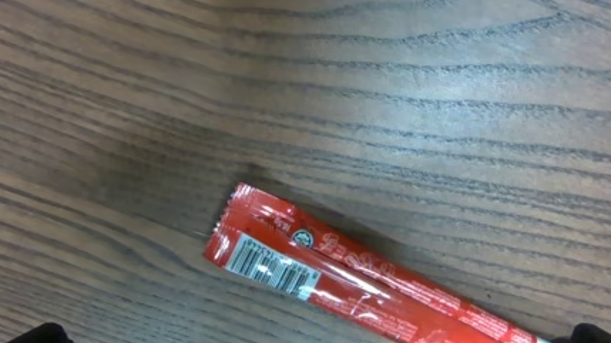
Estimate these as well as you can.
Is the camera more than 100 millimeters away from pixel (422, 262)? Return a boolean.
True
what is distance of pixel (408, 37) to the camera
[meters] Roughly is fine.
0.16 meters.
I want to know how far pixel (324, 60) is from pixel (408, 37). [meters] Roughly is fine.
0.03 meters.
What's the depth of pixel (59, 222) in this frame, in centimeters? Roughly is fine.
18 centimeters.
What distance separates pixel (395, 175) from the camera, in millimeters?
172 millimeters.
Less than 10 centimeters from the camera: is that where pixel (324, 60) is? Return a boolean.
False
